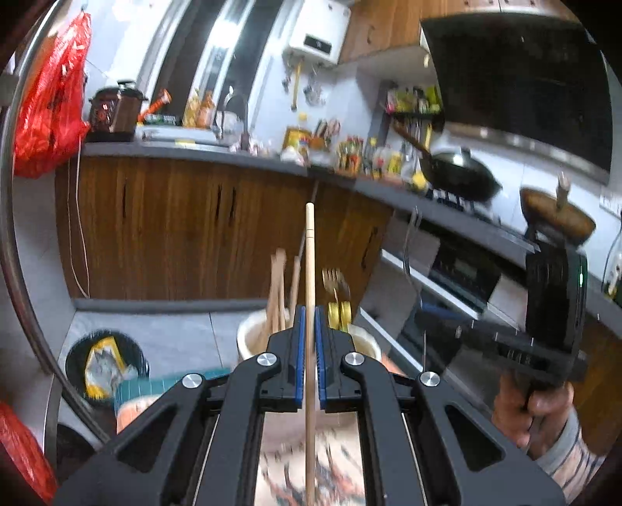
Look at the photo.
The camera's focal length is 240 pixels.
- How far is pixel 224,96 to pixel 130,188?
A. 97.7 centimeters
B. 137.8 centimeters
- A
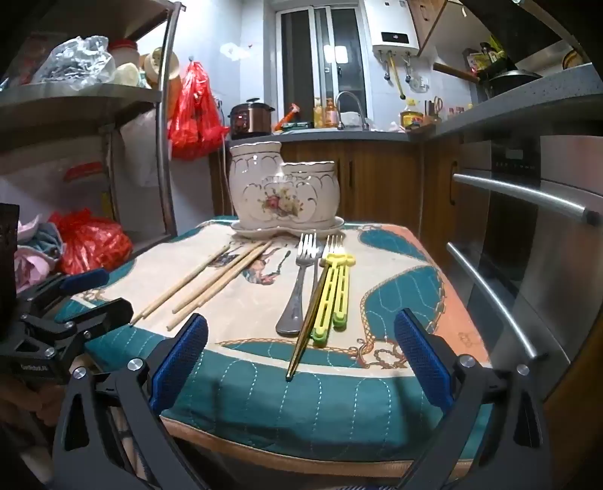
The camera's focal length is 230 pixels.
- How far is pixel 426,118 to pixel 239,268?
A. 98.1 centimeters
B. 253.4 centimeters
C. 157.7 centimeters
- C
